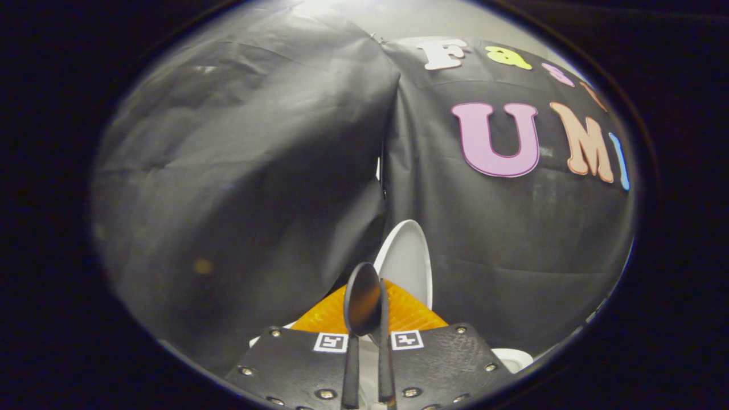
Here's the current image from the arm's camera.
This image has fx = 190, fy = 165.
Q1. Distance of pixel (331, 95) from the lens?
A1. 36.6 centimetres

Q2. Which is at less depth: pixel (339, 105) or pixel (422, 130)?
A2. pixel (339, 105)

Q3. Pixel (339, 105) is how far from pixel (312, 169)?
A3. 20.6 centimetres

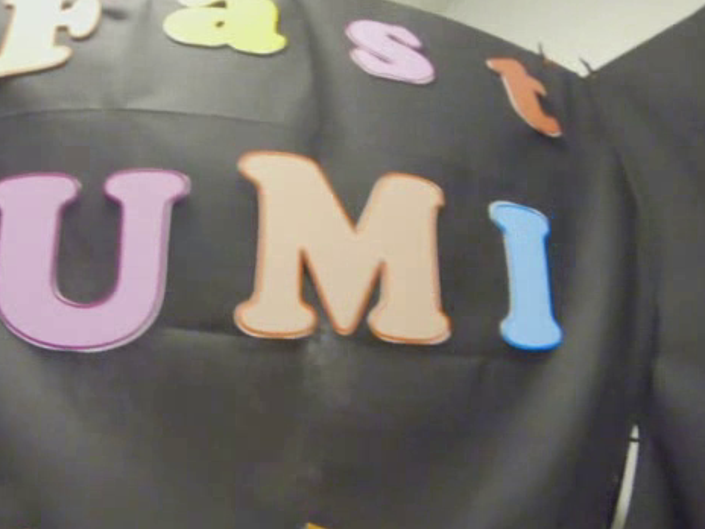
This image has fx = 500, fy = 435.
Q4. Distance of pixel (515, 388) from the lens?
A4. 81.1 centimetres

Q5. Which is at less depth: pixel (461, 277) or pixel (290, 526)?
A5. pixel (290, 526)

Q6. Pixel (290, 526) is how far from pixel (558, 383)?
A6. 55.3 centimetres

